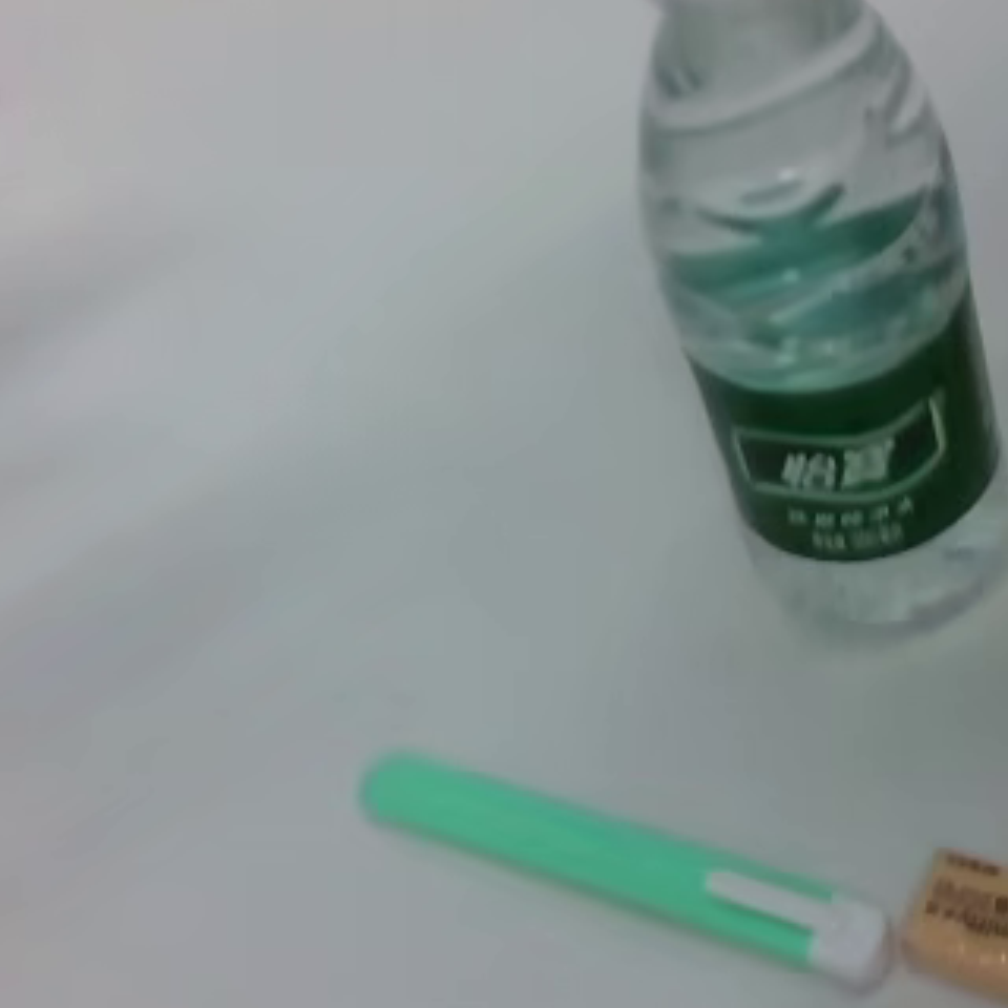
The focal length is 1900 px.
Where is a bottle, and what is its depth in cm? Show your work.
Position in the image: (817, 395)
Opposite edges: (649, 257), (957, 191)
Size in the image = sqrt((957 - 649)^2 + (257 - 191)^2) = 315 px
True size ≈ 5.8 cm
Depth = focal length * true size / size in the image = 1900 * 5.8 / 315 = 35.0 cm
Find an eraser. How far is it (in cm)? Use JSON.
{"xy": [996, 924], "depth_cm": 35.7}
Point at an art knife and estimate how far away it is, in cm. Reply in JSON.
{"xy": [603, 870], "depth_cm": 39.2}
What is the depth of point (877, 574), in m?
0.404
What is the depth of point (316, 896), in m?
0.417
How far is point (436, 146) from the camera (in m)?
0.590
